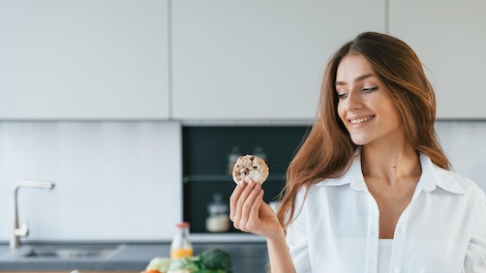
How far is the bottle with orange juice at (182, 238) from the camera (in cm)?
308.2
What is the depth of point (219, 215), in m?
4.199
